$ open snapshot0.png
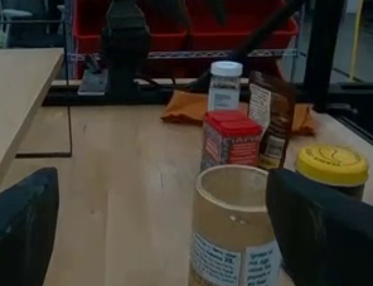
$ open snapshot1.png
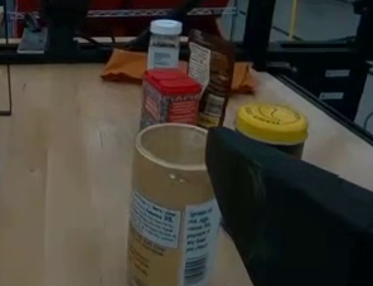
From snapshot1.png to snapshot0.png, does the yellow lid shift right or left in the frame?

Right.

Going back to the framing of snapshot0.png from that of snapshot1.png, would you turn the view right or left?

Left.

